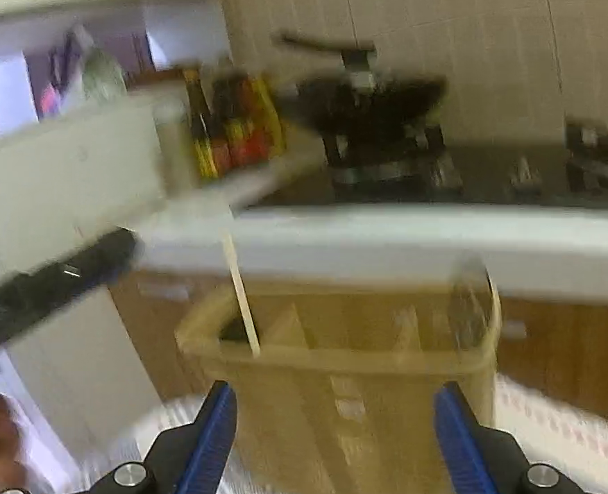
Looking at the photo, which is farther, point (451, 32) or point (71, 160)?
point (451, 32)

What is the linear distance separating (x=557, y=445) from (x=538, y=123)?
29.13 inches

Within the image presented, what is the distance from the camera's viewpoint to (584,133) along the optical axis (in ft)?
1.728

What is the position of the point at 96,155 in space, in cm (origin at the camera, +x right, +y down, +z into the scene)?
(-42.4, -19.3, 78.6)

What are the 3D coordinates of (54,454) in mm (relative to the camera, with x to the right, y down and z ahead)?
(-570, 441, 751)

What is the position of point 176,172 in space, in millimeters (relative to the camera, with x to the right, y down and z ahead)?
(-261, -155, 841)

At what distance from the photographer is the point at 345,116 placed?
0.608 m

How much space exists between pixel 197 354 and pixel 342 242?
0.231 m

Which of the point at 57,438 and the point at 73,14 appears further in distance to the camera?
the point at 73,14

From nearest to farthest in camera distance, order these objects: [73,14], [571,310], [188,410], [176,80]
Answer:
[571,310] < [188,410] < [73,14] < [176,80]

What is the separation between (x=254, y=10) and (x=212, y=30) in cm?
13.8

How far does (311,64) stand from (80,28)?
59.7 centimetres

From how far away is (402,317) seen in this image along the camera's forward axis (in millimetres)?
252

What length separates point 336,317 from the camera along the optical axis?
0.275 meters

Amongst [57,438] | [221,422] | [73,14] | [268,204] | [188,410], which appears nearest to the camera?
[221,422]

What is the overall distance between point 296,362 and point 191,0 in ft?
3.704

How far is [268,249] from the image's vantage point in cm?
50.0

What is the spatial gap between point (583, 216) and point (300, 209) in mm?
353

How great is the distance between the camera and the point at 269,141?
107.1cm

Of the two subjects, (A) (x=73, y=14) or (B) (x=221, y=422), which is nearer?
(B) (x=221, y=422)

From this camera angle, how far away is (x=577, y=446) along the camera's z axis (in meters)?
0.238

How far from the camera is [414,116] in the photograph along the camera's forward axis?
639 mm

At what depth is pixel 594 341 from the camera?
0.339 m
